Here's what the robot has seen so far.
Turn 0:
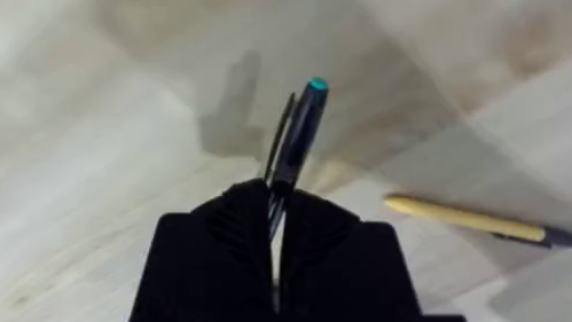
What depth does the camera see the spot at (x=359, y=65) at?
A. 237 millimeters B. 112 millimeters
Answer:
A.
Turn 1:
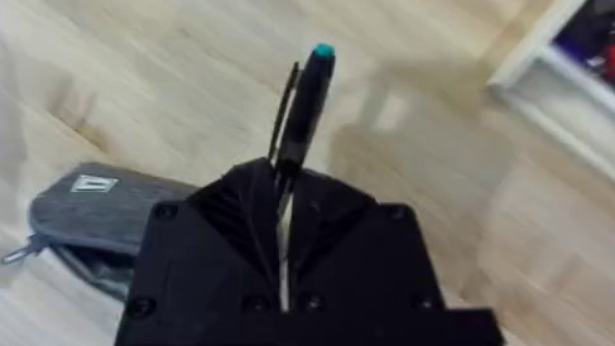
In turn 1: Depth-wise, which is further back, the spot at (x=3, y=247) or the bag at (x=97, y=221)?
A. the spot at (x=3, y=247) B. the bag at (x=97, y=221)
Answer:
A.
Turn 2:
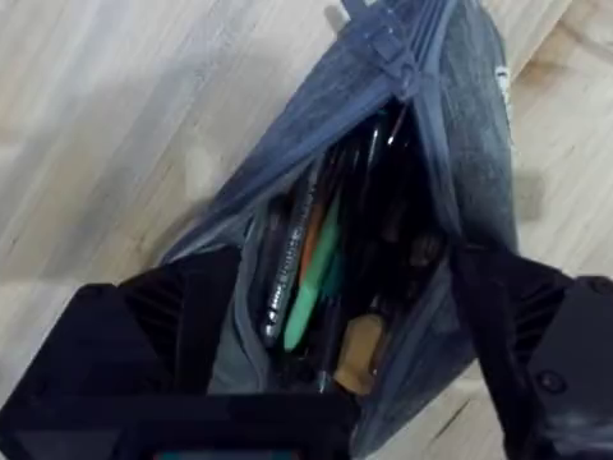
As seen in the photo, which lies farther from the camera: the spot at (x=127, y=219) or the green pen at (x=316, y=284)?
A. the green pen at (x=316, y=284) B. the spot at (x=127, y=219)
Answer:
B.
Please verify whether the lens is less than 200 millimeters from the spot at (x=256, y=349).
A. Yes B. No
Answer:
B.
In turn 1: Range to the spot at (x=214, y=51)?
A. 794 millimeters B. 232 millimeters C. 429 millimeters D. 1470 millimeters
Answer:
C.
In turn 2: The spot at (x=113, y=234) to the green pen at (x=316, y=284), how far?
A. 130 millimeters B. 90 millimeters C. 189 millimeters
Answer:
A.
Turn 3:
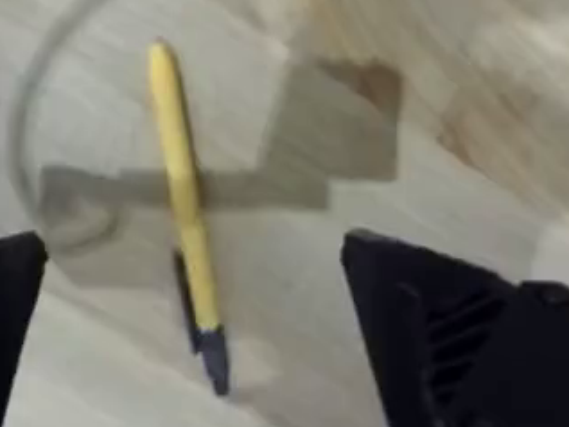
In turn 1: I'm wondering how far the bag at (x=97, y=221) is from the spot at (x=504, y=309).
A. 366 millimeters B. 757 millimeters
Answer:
A.
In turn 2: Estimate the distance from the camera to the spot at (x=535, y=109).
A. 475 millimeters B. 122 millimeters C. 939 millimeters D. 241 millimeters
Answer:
D.
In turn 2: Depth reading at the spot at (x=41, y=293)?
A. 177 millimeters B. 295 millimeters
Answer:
B.
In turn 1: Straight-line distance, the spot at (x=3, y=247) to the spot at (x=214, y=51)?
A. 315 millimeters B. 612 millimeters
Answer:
A.
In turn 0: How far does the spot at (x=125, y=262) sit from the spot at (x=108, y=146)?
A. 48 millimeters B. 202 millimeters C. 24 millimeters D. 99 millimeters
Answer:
D.
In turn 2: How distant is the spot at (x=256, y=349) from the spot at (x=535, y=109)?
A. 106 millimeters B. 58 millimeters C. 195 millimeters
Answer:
C.
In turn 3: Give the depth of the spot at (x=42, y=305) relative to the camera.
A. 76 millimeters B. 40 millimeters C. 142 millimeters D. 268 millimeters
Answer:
D.
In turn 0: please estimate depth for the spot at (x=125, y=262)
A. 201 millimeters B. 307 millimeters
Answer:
B.
